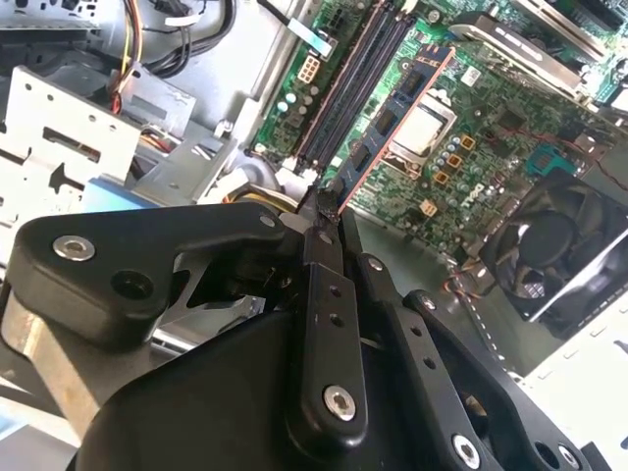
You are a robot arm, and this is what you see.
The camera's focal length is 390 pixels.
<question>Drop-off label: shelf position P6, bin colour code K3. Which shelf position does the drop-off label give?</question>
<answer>The label gives shelf position P6.</answer>
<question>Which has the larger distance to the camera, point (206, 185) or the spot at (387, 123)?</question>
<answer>point (206, 185)</answer>
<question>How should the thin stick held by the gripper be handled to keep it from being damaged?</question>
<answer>Gently, by its edges</answer>
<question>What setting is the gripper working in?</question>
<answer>It is working inside an open computer case.</answer>
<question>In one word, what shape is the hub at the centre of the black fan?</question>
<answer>Round</answer>
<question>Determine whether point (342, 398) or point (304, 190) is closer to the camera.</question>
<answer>point (342, 398)</answer>
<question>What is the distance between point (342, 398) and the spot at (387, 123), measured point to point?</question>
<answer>roughly 11.2 centimeters</answer>
